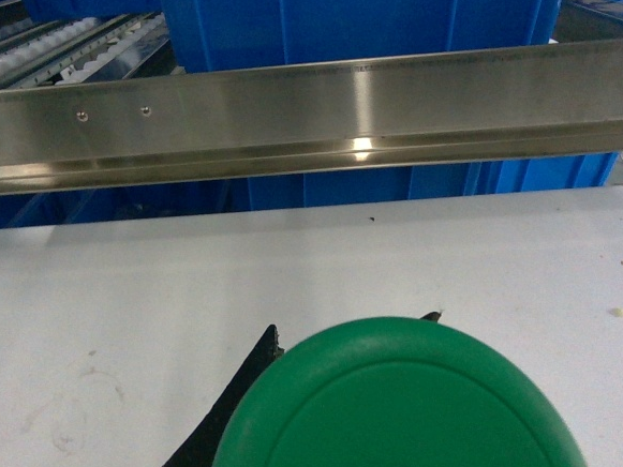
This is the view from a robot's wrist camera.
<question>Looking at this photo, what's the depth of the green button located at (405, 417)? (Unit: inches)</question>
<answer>About 2.8 inches</answer>
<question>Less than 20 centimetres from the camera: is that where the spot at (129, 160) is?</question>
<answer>Nope</answer>
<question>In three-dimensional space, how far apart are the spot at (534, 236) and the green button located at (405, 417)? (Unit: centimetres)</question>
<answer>About 42.8 centimetres</answer>
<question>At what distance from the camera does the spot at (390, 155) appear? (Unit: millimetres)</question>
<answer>About 395 millimetres</answer>
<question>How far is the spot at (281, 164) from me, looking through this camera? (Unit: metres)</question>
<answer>About 0.399 metres</answer>
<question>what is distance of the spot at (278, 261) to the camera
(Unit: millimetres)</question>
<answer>About 437 millimetres</answer>
